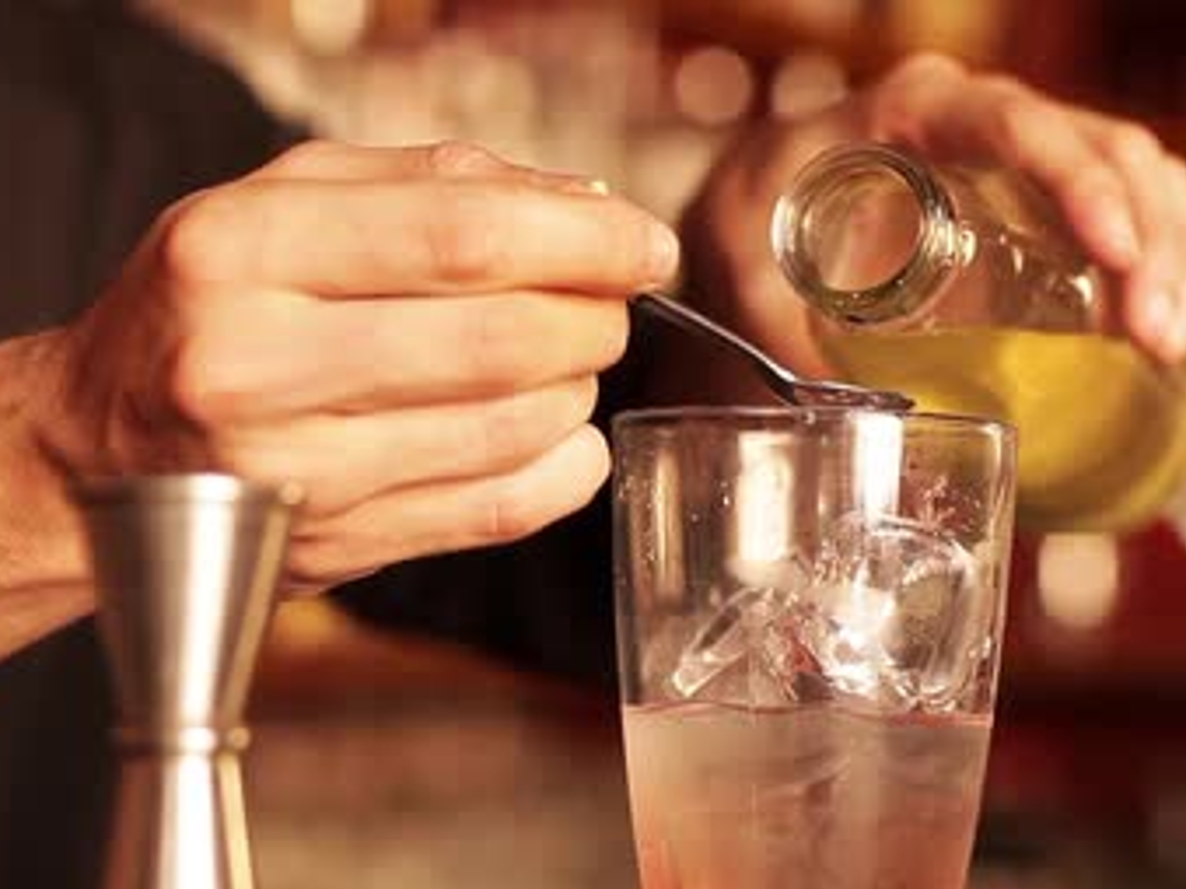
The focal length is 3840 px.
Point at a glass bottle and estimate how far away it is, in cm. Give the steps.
Location: (988, 327)
Edge pixels: (802, 169), (1177, 488)
Size in the image = sqrt((1177 - 802)**2 + (488 - 169)**2) = 492 px
Real size ~ 12.0 cm
Depth = focal length * real size / size in the image = 3840 * 12.0 / 492 = 93.7 cm
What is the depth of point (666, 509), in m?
0.81
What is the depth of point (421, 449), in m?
0.80
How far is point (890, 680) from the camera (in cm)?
79.9
